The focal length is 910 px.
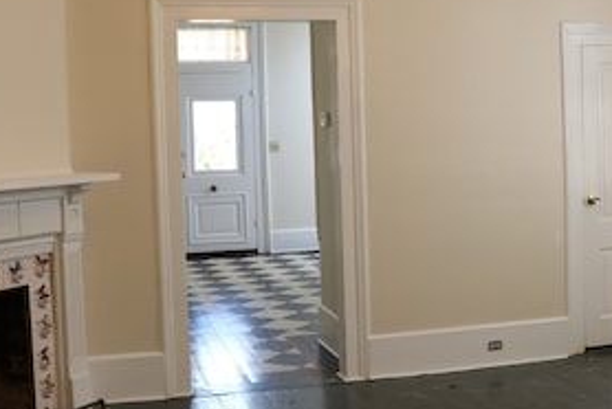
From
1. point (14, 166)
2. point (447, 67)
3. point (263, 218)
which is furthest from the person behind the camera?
point (263, 218)

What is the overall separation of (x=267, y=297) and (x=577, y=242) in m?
3.05

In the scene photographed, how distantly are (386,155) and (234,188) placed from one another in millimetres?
5227

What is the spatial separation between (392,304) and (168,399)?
55.2 inches

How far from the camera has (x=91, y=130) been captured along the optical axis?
196 inches

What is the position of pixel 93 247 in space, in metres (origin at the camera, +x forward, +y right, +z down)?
(5.04, -1.15, 0.23)

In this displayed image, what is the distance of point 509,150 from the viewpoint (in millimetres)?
5583

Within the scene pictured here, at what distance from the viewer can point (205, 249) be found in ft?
34.2

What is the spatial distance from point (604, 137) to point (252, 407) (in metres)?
2.81

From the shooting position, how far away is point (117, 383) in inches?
201

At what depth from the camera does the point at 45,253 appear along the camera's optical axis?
4.72 meters

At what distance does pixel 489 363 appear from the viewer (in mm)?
5601

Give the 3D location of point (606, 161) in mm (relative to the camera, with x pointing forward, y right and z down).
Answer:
(5775, 1953, -279)

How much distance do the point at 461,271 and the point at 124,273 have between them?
201 centimetres

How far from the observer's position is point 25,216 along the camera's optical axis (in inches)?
178

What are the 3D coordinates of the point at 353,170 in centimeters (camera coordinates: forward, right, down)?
(536, 28, -20)

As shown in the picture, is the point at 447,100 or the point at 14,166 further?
the point at 447,100

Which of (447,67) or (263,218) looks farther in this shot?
(263,218)

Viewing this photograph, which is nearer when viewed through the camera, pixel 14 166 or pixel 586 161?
pixel 14 166

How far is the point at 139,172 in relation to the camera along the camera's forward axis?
5.07m

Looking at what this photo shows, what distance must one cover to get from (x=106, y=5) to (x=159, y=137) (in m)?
0.77

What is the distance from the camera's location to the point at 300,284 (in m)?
8.51

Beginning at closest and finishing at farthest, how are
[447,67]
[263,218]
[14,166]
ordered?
1. [14,166]
2. [447,67]
3. [263,218]
